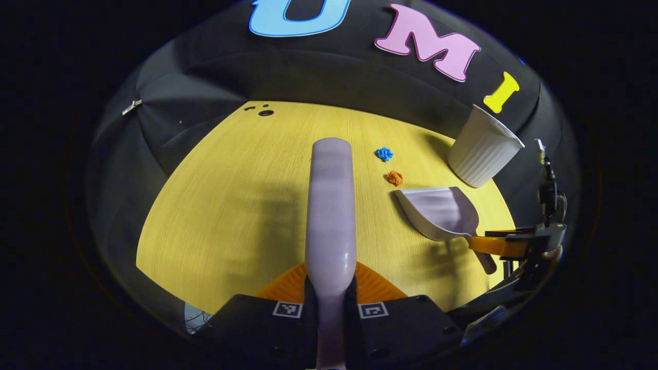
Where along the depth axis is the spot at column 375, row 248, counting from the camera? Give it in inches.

Somewhere near 9.9 inches.

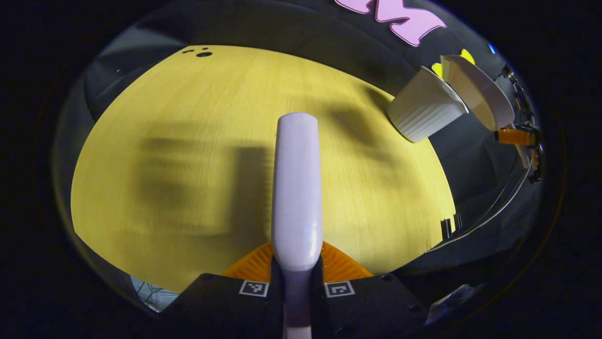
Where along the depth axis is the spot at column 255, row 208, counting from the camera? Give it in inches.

Somewhere near 7.7 inches.

